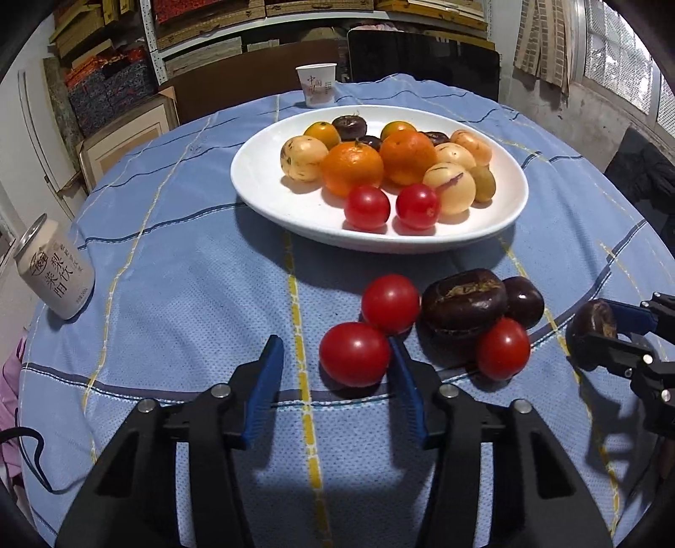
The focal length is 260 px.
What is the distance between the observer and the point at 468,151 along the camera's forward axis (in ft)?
0.597

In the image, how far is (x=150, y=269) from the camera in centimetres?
17.4

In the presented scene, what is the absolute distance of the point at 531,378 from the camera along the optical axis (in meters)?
0.104

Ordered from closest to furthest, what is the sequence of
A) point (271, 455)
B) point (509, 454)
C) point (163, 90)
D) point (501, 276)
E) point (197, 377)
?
point (509, 454), point (271, 455), point (197, 377), point (501, 276), point (163, 90)

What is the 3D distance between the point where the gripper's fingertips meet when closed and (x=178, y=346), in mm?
93

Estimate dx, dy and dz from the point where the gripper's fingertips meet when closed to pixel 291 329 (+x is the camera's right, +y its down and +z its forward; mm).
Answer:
(-22, -7, 6)

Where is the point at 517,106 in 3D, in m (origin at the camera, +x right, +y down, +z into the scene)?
(1.174, -1.102, 1.066)

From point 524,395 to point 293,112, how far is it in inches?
19.19

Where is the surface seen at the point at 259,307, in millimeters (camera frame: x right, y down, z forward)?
(-43, 17, 146)

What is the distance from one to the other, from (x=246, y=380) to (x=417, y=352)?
8.4 cm

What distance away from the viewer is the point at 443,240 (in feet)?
0.389

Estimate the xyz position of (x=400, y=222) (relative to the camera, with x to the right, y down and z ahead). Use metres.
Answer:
(0.045, -0.038, 0.170)

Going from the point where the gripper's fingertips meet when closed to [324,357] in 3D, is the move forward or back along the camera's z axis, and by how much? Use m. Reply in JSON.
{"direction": "back", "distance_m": 0.023}

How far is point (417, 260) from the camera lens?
0.524ft

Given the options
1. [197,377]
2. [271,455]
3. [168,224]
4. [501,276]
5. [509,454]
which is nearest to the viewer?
[509,454]

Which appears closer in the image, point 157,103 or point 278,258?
point 278,258

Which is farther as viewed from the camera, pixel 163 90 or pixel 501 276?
pixel 163 90

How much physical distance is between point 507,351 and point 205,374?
150 millimetres

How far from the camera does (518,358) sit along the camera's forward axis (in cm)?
9.2

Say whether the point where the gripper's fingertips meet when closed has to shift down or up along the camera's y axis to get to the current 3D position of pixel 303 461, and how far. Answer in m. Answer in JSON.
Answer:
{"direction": "down", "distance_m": 0.046}

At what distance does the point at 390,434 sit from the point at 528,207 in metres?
0.231

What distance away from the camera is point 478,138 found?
194 millimetres

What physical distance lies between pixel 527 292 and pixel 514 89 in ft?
6.006

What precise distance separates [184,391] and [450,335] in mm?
138

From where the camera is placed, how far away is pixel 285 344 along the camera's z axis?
0.131 metres

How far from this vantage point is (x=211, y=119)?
17.38 inches

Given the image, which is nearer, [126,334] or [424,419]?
[424,419]
